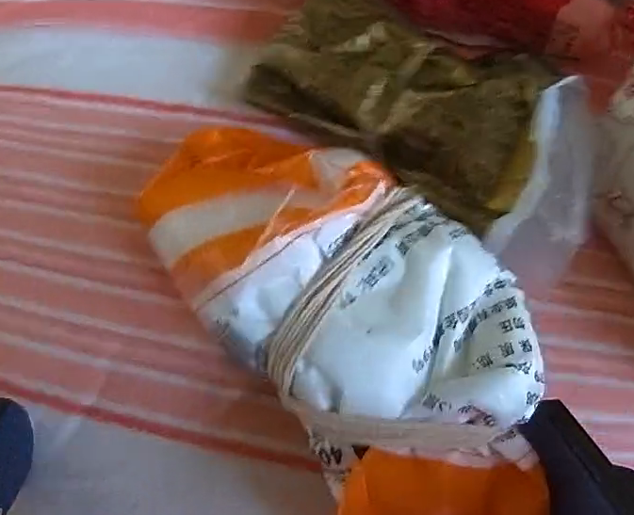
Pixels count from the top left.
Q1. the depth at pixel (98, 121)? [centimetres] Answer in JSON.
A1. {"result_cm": 13.4}

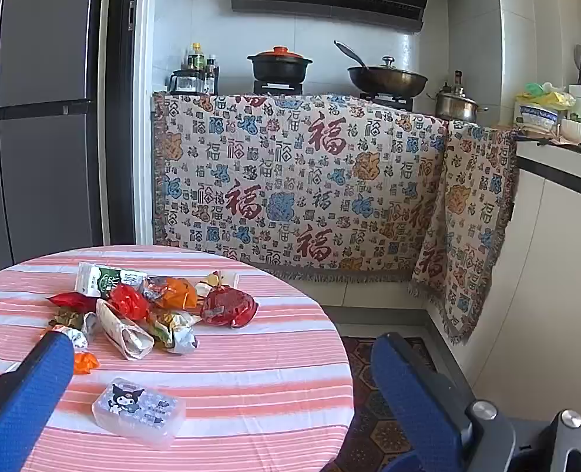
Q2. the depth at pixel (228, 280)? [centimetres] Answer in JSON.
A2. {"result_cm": 53.0}

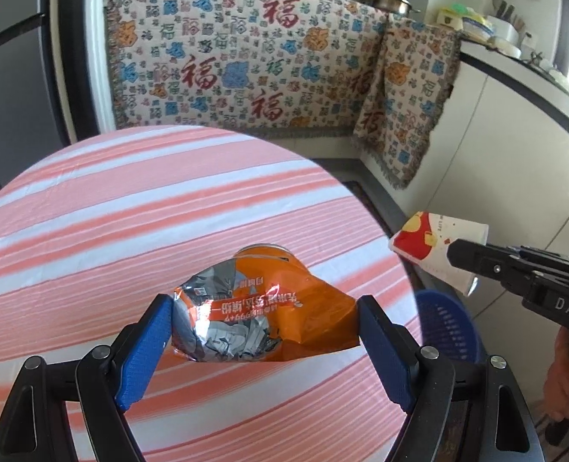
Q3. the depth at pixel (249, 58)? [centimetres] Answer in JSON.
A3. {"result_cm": 65.7}

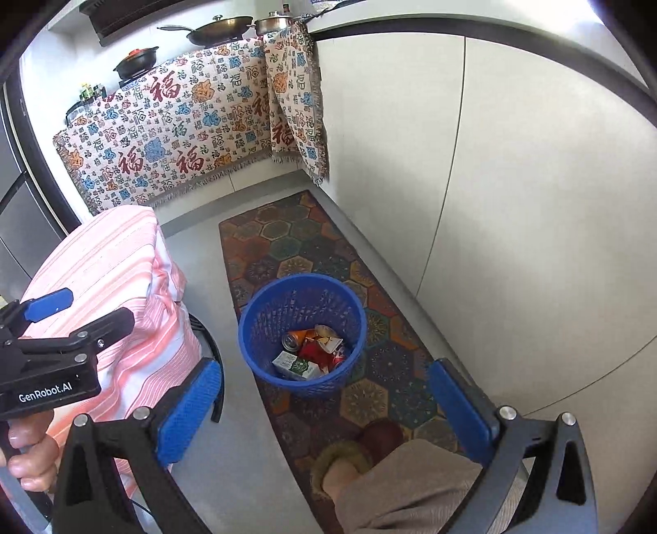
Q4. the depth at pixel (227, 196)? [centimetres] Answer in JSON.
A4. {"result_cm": 102.4}

